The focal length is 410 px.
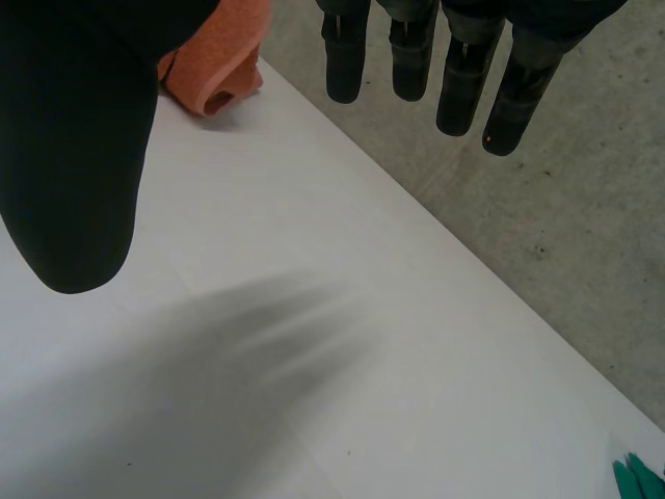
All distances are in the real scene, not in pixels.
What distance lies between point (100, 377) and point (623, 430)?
0.572 m

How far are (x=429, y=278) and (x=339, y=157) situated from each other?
260mm

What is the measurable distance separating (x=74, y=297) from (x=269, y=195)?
225mm

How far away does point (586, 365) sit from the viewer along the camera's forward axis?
1.960ft

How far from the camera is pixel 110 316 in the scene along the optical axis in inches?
7.98

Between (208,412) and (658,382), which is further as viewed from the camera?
(658,382)

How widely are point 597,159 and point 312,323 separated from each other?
0.524 m

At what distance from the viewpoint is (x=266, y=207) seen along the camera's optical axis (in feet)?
1.239

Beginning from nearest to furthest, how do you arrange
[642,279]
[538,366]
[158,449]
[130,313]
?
[158,449] < [130,313] < [538,366] < [642,279]

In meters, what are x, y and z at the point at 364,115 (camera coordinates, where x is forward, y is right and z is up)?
(0.771, 0.066, 0.245)

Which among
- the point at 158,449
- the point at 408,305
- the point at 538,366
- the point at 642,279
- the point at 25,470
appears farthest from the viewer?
the point at 642,279

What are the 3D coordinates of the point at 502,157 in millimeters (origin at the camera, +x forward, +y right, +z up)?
(650, 277, 141)

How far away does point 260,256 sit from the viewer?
1.034 ft

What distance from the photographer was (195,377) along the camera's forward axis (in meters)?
0.205

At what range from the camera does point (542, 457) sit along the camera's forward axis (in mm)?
336

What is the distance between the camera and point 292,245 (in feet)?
1.165

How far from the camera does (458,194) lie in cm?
69.4

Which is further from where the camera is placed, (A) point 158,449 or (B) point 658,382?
(B) point 658,382

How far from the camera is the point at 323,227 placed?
416 mm

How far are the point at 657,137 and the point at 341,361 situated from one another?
0.554 metres

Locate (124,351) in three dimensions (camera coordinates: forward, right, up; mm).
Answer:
(193, -97, -50)

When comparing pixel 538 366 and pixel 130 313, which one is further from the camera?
pixel 538 366

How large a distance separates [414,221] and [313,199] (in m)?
0.219
